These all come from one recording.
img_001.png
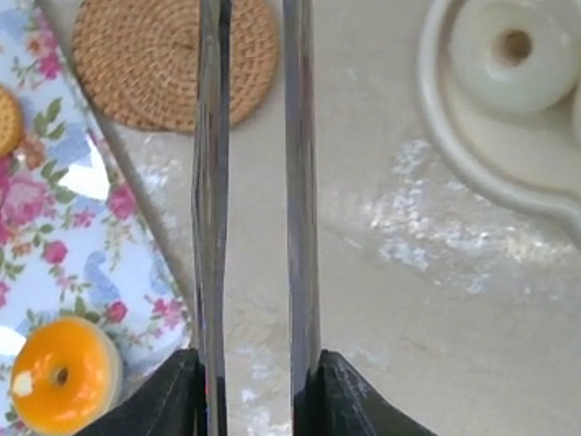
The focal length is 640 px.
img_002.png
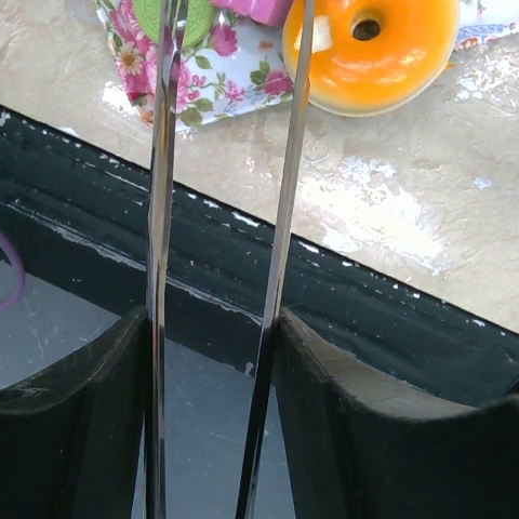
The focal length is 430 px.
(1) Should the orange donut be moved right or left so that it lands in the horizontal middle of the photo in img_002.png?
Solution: left
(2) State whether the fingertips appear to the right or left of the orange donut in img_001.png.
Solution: right
